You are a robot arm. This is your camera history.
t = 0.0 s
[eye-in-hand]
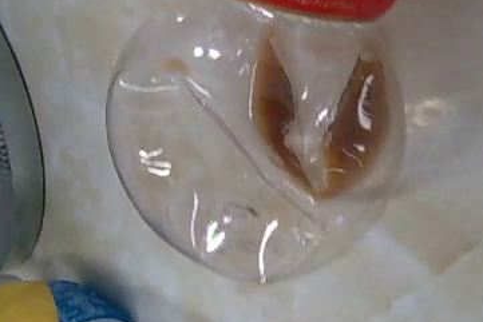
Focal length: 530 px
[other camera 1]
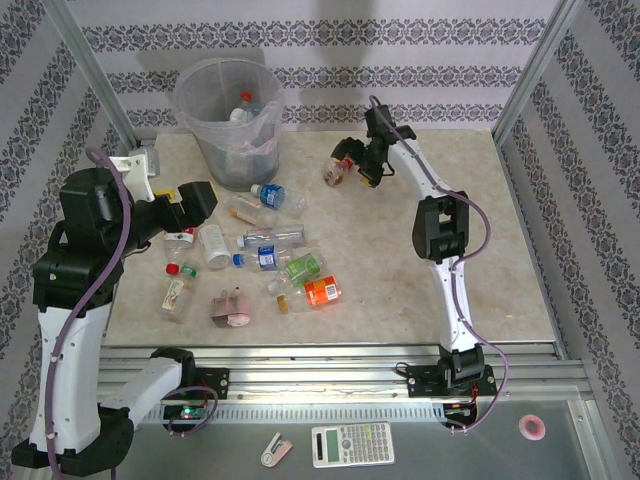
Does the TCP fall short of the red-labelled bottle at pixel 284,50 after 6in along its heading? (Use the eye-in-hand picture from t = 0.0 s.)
Nope.
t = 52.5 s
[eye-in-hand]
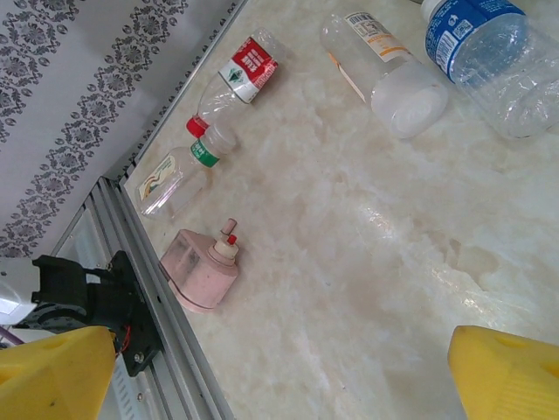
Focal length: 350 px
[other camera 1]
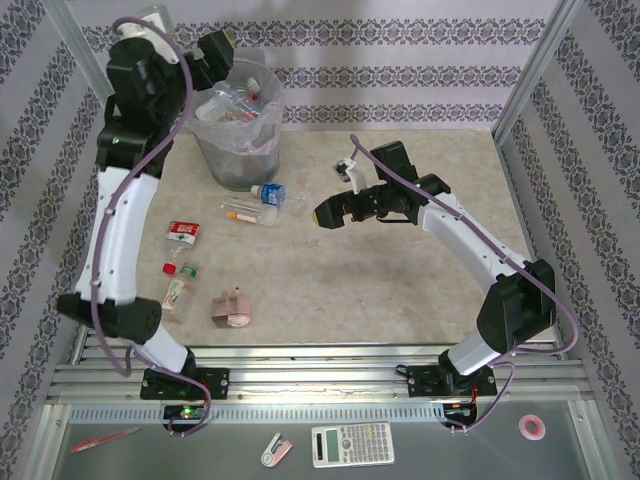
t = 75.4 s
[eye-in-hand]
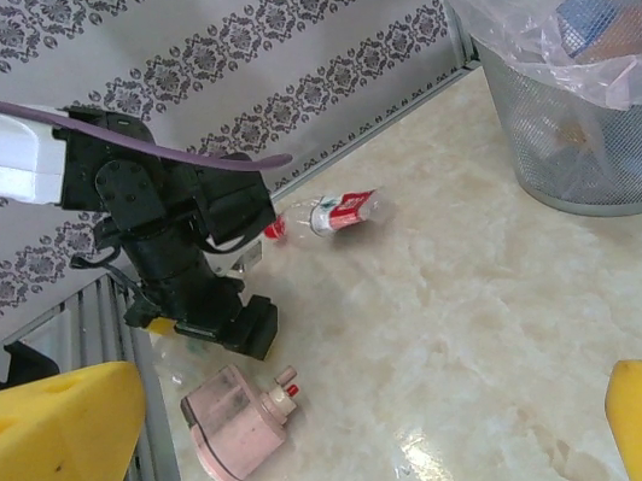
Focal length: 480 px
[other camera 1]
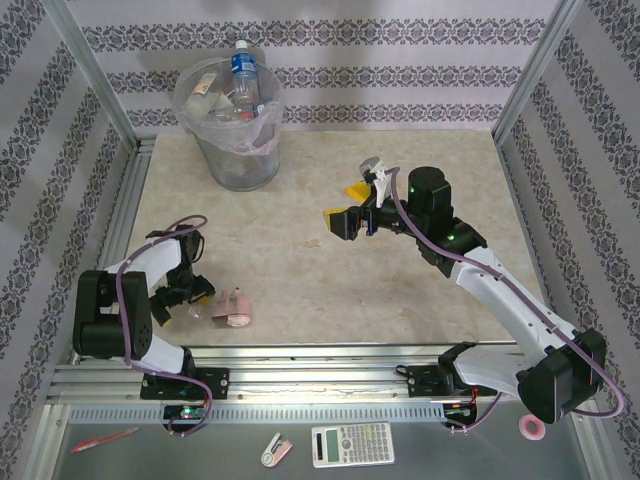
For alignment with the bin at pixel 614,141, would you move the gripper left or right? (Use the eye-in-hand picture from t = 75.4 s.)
right
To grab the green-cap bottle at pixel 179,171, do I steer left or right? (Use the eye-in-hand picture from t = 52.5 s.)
left
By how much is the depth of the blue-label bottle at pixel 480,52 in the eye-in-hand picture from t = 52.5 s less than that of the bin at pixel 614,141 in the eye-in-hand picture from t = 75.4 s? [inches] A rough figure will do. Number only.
6
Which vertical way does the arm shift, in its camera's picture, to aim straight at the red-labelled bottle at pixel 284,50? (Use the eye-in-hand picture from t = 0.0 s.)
up
